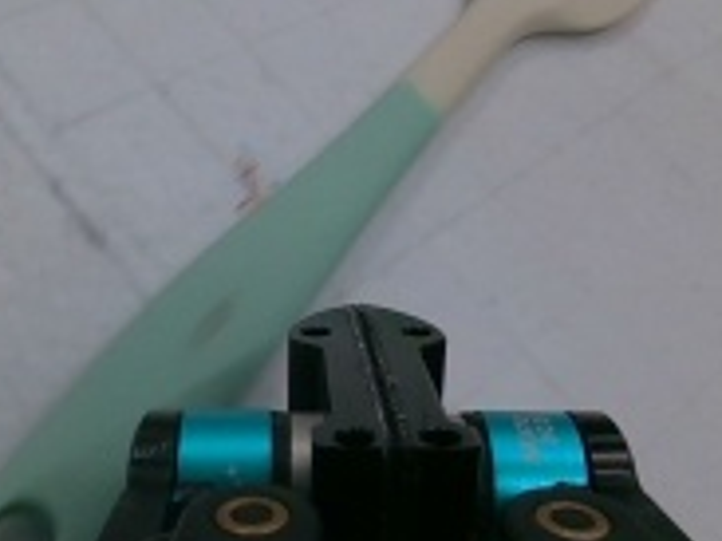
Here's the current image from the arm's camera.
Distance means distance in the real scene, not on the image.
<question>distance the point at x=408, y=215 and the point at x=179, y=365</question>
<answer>approx. 5.0 centimetres</answer>
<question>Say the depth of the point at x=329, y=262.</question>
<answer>approx. 13.8 centimetres</answer>
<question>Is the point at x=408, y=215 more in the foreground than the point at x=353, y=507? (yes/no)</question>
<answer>no</answer>
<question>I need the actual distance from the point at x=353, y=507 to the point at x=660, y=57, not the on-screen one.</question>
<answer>approx. 15.3 centimetres</answer>
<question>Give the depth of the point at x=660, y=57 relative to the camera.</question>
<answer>approx. 19.4 centimetres</answer>
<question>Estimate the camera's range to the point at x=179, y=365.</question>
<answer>approx. 12.0 centimetres</answer>
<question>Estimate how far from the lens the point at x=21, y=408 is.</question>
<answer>approx. 10.9 centimetres</answer>
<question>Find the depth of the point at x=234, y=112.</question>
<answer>approx. 14.7 centimetres</answer>
